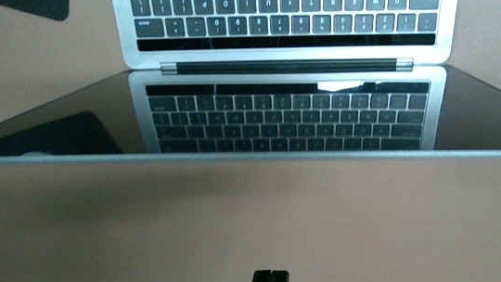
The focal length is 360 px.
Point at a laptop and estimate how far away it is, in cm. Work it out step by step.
Pixel: (276, 40)
Endpoints: (121, 41), (451, 41)
Apparent span = 451 - 121 = 330 px
Actual span ~ 30.3 cm
Depth = focal length * actual span / apparent span = 360 * 30.3 / 330 = 33.1 cm
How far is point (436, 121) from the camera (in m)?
0.204
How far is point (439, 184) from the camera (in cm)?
38.7
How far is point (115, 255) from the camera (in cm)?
42.8
